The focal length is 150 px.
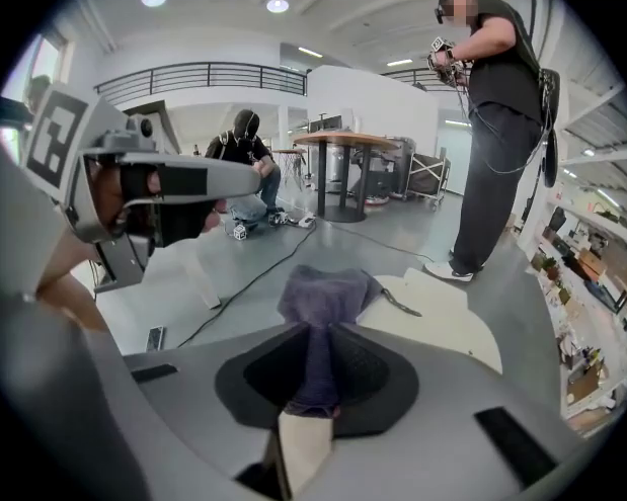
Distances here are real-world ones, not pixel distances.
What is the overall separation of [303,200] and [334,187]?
639mm

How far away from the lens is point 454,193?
363.3 centimetres

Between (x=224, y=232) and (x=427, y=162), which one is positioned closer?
(x=224, y=232)

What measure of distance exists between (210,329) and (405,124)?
3.890m

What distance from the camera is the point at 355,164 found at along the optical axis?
1.834 metres

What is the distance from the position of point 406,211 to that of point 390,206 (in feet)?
0.746

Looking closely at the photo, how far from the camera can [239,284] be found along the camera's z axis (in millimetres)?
724

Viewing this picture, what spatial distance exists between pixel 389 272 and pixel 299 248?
0.586m

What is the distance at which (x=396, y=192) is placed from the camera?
229.2 cm

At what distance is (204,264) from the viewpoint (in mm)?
849

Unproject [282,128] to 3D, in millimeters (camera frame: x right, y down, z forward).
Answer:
(-1032, -3949, 4072)

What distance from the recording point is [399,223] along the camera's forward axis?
56.44 inches

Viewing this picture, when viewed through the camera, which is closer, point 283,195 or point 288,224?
point 288,224

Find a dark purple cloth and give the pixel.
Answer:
[325, 296]

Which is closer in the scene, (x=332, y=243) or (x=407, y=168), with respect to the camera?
(x=332, y=243)

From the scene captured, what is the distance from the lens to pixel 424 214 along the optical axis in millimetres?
1746

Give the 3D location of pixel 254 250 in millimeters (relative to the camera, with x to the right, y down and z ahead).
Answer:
(-397, 1, 995)

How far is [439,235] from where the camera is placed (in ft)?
4.034
